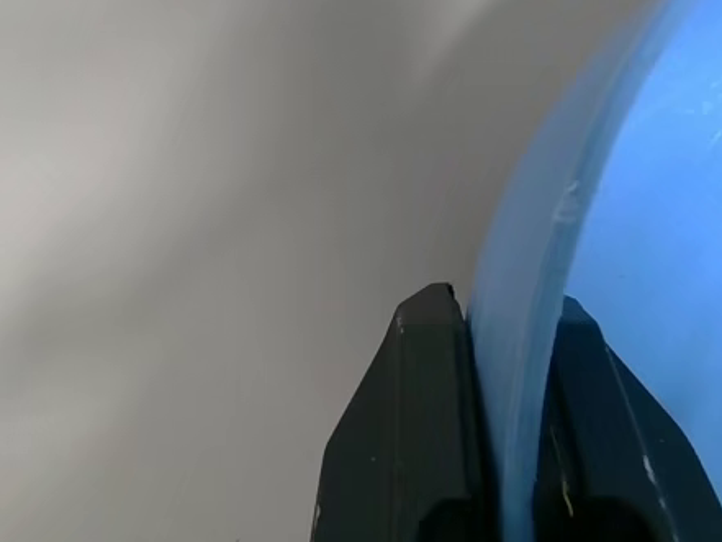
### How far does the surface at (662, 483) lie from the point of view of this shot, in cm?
5.9 centimeters

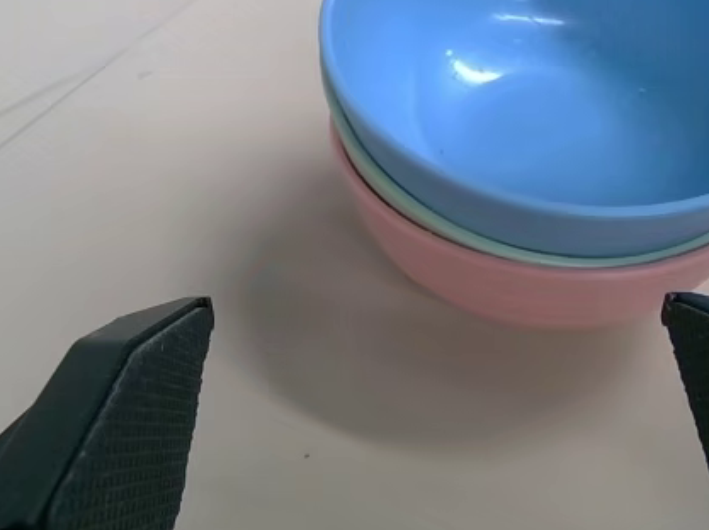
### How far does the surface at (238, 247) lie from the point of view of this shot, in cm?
24.2 centimeters

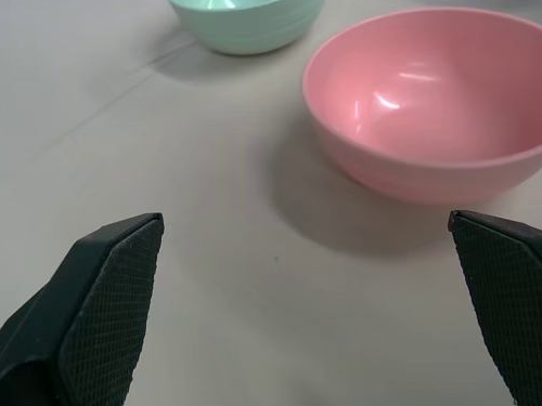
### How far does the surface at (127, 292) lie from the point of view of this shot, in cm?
7.7 centimeters

